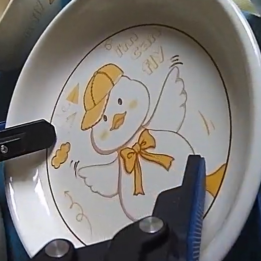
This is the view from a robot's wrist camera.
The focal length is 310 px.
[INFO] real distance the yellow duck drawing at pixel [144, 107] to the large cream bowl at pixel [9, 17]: 11.7 cm.
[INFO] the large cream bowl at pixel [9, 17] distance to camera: 19.1 cm.
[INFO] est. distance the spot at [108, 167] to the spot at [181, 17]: 8.6 cm.
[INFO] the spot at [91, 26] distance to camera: 18.6 cm.
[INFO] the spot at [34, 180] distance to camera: 18.9 cm.
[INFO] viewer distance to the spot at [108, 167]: 16.3 cm.
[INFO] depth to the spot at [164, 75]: 15.3 cm.
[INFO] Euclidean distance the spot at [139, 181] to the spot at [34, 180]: 7.8 cm.
